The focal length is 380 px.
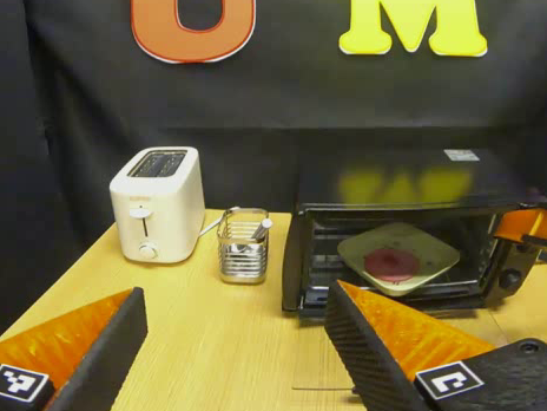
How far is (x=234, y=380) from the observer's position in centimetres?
38.0

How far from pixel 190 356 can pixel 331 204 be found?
257 millimetres

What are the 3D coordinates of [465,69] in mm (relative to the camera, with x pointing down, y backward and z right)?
(-296, -660, 406)

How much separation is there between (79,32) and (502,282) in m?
0.898

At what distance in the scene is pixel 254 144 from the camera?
752 millimetres

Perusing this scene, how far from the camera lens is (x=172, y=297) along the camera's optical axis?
0.502m

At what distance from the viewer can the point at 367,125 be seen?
723mm

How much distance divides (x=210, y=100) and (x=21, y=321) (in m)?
0.570

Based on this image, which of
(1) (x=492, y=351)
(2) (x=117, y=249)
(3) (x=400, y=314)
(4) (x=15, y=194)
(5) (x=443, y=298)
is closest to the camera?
(1) (x=492, y=351)

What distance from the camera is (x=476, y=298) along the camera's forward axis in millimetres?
437

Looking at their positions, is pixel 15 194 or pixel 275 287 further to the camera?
pixel 15 194

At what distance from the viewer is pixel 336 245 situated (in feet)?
1.774

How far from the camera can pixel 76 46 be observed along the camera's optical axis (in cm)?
64.2

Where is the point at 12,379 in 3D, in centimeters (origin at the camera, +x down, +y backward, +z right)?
(5.4, -6.8, -6.1)

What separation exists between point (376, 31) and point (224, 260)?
1.838 ft

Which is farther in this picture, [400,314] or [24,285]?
[24,285]

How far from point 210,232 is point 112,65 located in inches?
17.19

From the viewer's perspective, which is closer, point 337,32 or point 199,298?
point 199,298

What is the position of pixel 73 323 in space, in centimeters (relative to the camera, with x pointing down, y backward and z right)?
(5.1, -11.4, -6.8)

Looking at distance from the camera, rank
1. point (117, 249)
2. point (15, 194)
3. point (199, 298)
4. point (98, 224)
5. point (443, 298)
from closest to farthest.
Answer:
point (443, 298) < point (199, 298) < point (117, 249) < point (15, 194) < point (98, 224)

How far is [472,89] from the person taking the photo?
0.676m

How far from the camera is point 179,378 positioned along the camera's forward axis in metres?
0.376

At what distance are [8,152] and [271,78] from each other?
0.575 metres
